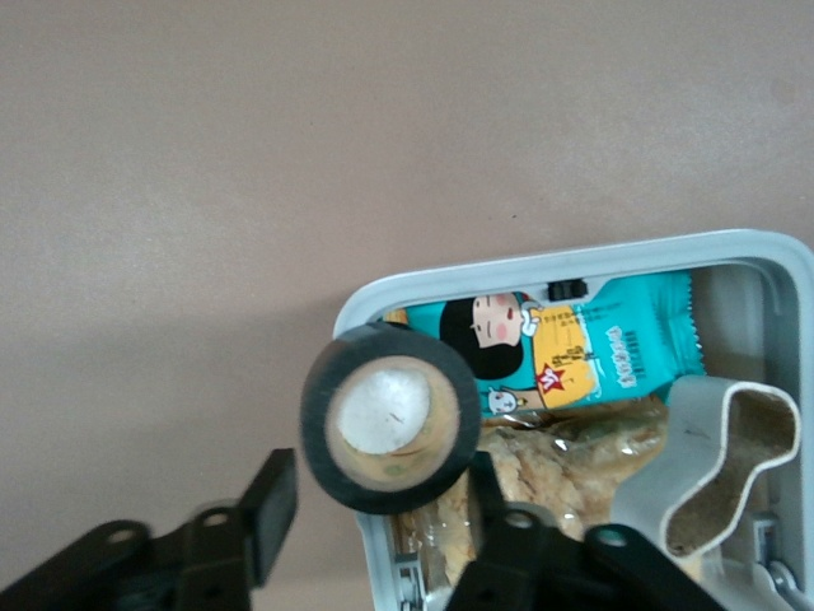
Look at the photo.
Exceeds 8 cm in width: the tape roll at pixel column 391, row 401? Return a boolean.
False
